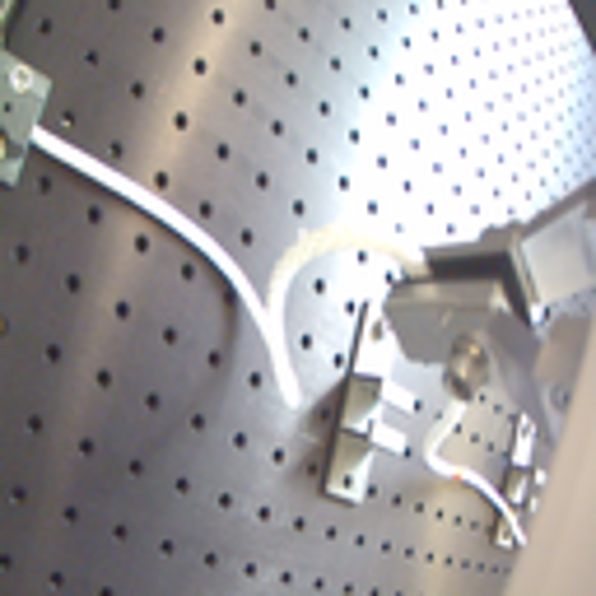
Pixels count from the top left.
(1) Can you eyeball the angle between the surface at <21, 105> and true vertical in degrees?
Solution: 84°
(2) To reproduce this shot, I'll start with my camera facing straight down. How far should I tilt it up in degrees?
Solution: 35°
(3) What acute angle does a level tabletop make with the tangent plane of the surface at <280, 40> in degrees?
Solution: 0°
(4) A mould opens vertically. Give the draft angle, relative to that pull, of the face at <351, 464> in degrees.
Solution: 89°
